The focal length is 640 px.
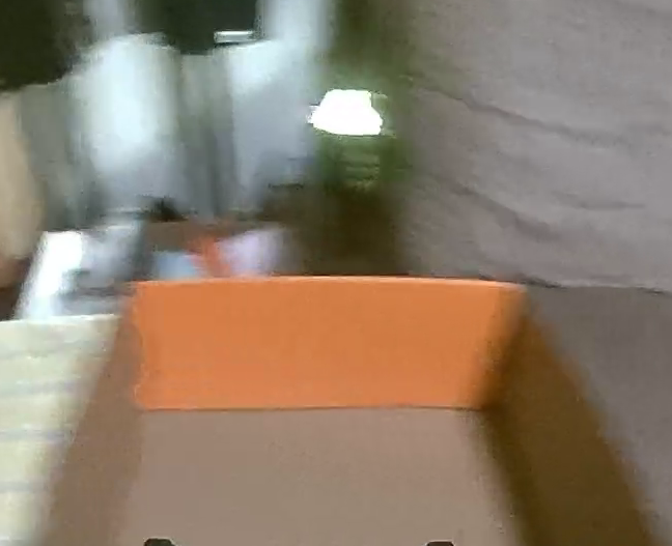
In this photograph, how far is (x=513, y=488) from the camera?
0.36m

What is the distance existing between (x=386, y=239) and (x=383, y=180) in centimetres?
8.3

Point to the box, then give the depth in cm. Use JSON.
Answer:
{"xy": [313, 344], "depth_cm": 38.7}

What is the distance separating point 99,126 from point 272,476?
3.244ft

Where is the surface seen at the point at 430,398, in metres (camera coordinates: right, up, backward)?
(0.063, -0.081, -0.410)

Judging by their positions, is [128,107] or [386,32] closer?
[386,32]

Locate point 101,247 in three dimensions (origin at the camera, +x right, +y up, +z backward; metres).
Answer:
(-0.312, 0.042, -0.814)

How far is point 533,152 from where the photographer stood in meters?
0.84

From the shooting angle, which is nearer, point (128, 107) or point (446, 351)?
point (446, 351)

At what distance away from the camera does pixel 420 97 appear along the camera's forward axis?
33.88 inches

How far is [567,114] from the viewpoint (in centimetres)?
84.6

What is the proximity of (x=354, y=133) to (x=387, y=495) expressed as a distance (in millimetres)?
411

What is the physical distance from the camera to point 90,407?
0.29 meters

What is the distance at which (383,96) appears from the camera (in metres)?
0.94

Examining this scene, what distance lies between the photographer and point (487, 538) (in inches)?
12.76

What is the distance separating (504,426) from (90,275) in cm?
58.4

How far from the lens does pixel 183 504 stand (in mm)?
336

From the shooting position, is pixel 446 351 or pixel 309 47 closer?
pixel 446 351
